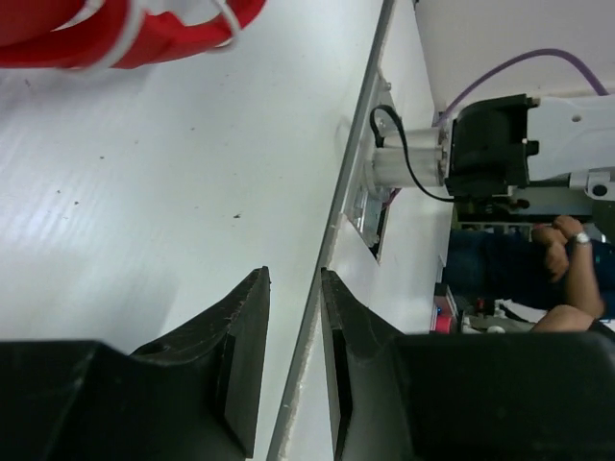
Question: How far away does the spot at pixel (520, 351) sit from the point where this was shot? Round it. Spell it out.
Answer: Three centimetres.

Question: Judge whether the spot at pixel (371, 53) lies more than 30 centimetres away from the camera. True or false?
Answer: True.

Question: Along the viewing direction, how far away is the spot at pixel (237, 58)? Round it. Spell it out.
Answer: Twenty-four centimetres.

Question: The spot at pixel (193, 303) closer than the spot at pixel (62, 155)? True or false?
Answer: False.

